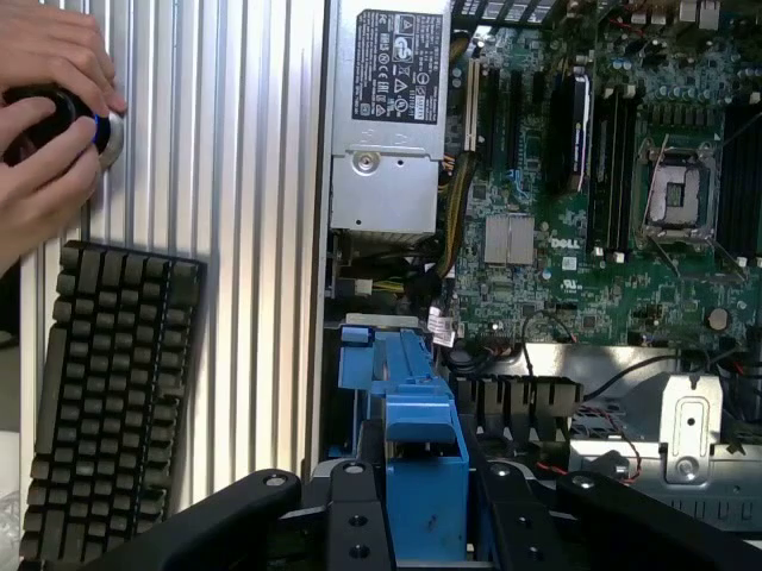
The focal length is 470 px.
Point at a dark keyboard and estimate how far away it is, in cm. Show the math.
Position in the image: (108, 393)
Opposite edges: (42, 399), (180, 418)
Span in pixels = √((180 - 42)² + (418 - 399)²) = 139 px
Physical span ≈ 11.9 cm
Distance = focal length · physical span / span in pixels = 470 · 11.9 / 139 = 40.2 cm
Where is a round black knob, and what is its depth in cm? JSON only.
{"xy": [54, 119], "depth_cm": 38.5}
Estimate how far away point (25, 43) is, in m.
0.383
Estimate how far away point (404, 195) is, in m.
0.278
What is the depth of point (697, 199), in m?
0.432
